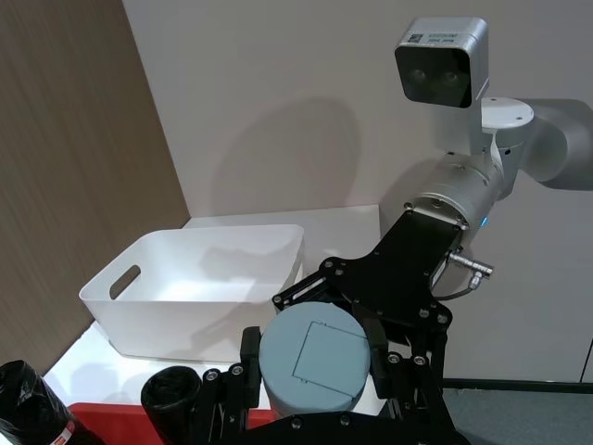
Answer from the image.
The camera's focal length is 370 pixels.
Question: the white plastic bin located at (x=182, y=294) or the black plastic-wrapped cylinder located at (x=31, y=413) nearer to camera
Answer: The black plastic-wrapped cylinder.

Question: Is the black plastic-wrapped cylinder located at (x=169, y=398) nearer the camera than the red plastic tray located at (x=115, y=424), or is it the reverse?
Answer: The black plastic-wrapped cylinder.

